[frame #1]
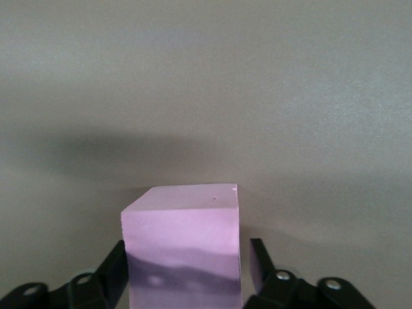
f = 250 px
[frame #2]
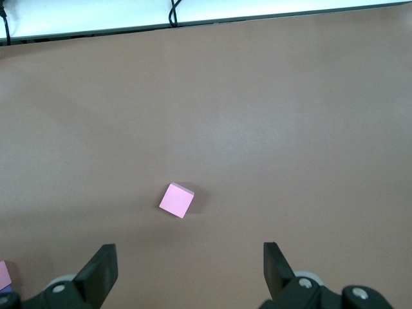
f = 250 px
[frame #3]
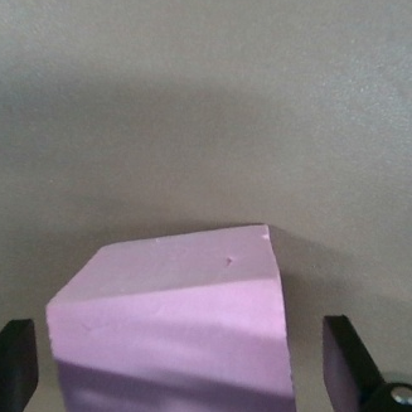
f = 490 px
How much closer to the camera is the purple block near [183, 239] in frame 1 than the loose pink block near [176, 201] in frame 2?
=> 44.8 cm.
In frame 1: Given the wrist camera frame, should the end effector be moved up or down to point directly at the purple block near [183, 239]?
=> Up.
